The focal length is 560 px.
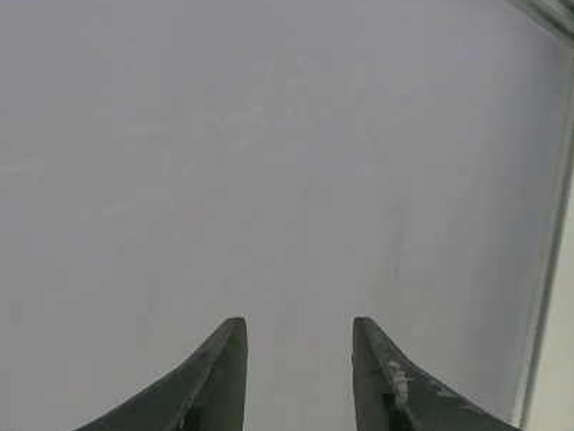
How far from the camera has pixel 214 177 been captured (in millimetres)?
420

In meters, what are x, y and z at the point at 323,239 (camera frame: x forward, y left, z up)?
(0.464, -0.031, -0.020)

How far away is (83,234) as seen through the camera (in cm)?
37.4

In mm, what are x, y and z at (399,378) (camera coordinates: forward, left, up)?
(96, -20, -29)

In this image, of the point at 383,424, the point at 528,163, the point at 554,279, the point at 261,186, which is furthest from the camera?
the point at 528,163

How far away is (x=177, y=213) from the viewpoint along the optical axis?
1.328ft

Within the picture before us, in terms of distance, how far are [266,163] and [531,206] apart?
31.0cm

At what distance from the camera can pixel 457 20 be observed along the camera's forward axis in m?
0.540

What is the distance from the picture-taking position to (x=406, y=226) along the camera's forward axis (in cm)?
50.6

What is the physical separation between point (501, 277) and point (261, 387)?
0.921 feet

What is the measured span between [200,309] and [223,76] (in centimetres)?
17.3

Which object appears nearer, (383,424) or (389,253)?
(383,424)

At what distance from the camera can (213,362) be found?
0.107m

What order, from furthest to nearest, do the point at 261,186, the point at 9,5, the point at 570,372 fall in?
1. the point at 570,372
2. the point at 261,186
3. the point at 9,5

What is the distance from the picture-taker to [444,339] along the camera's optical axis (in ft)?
1.718

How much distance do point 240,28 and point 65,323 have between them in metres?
0.248

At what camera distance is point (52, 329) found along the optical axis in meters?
0.363

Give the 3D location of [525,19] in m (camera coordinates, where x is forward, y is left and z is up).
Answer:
(0.586, -0.249, 0.204)

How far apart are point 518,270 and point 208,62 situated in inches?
14.76

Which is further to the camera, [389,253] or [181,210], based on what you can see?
[389,253]

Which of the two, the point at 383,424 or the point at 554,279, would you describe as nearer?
the point at 383,424

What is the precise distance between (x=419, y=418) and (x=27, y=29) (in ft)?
1.204

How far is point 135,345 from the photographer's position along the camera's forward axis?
38.8cm
